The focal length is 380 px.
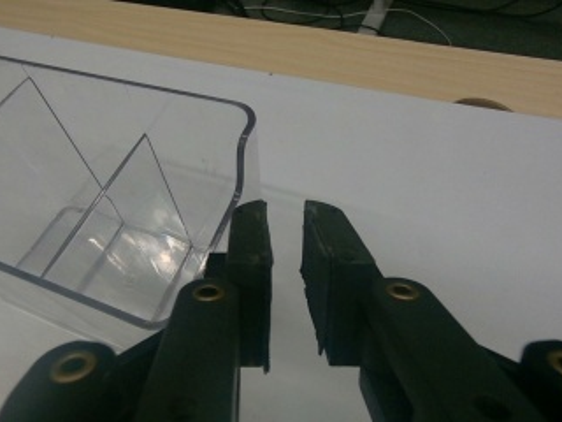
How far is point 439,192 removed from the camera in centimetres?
21.2

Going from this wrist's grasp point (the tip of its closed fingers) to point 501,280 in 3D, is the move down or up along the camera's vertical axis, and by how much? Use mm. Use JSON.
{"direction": "down", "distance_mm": 25}

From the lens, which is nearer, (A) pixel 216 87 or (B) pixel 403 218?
(B) pixel 403 218

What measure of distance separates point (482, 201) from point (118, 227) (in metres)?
0.193

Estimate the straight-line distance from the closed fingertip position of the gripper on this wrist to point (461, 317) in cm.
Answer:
10.7

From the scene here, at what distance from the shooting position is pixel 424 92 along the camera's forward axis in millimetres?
293

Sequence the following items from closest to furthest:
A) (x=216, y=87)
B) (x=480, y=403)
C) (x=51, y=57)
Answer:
(x=480, y=403) < (x=216, y=87) < (x=51, y=57)

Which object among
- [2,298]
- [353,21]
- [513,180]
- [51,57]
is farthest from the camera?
[353,21]

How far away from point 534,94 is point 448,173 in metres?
0.133

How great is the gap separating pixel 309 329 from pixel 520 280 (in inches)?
3.92

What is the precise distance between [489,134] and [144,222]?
0.206 metres

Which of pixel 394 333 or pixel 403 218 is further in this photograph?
pixel 403 218

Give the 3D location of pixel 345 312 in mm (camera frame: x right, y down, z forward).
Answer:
(13, 21, 79)

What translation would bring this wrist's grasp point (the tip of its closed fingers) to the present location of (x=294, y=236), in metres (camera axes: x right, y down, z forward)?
(0.007, 0.007, 0.083)

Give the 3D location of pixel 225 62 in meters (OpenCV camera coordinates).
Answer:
(-0.047, -0.124, 0.317)

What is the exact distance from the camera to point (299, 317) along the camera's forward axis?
17.2 cm

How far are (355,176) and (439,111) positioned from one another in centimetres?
7.8

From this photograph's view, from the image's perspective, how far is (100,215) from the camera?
0.667 ft

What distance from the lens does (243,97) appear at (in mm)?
261

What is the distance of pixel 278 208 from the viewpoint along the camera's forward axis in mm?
207

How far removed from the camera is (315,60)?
31.7 cm

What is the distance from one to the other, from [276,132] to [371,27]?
4.308ft

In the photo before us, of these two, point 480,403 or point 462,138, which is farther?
point 462,138

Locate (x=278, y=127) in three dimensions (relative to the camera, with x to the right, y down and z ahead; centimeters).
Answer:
(-0.2, -5.3, 24.3)

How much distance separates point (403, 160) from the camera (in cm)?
22.5

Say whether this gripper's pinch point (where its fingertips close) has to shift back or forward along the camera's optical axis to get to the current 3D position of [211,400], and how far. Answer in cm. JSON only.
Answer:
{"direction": "back", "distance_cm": 6.3}

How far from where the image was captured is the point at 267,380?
157 millimetres
